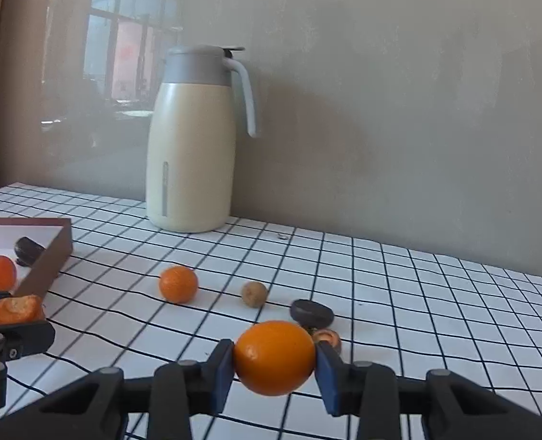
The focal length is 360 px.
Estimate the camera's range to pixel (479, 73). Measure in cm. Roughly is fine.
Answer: It's 49 centimetres away.
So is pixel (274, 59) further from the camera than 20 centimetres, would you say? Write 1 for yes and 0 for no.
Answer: 1
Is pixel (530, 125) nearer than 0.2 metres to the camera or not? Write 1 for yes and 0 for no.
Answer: 0
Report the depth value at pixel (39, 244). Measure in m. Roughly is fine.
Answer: Roughly 0.40 metres from the viewpoint.
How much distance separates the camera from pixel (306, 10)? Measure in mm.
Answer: Depth: 520 millimetres.
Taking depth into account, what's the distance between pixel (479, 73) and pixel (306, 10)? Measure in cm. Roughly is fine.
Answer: It's about 30 centimetres.
